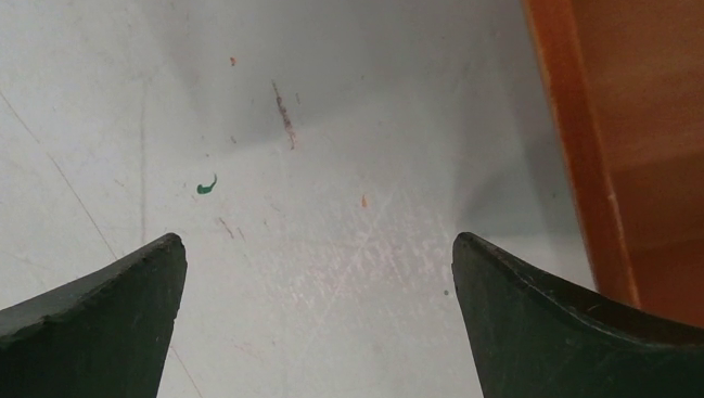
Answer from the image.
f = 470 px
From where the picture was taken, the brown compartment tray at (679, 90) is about 12.2 cm away.
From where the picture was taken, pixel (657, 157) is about 13.0 cm away.
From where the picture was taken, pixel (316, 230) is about 17.4 cm away.
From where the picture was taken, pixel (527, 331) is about 9.9 cm away.
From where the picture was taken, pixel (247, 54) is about 15.2 cm away.
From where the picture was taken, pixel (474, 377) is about 18.4 cm away.
